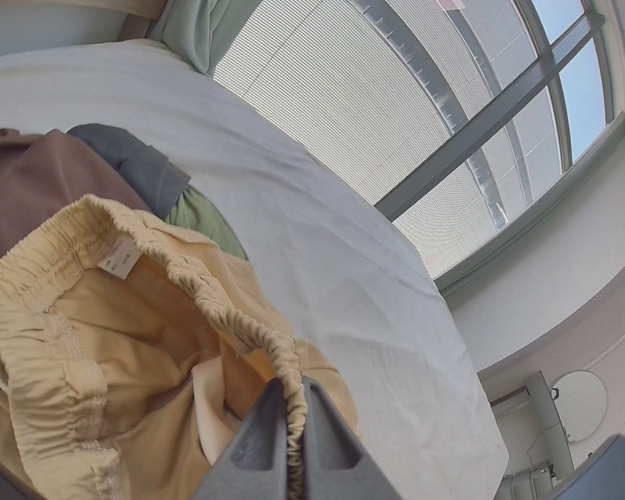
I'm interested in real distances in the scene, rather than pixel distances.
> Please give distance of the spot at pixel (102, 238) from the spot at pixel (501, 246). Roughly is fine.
It comes to 236 centimeters.
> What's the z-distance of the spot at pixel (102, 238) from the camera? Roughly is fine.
About 11 centimeters from the camera.
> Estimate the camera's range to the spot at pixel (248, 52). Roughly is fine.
The camera is 82 centimeters from the spot at pixel (248, 52).
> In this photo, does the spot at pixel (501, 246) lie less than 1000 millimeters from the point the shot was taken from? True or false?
false
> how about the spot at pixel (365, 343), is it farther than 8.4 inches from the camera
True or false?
true
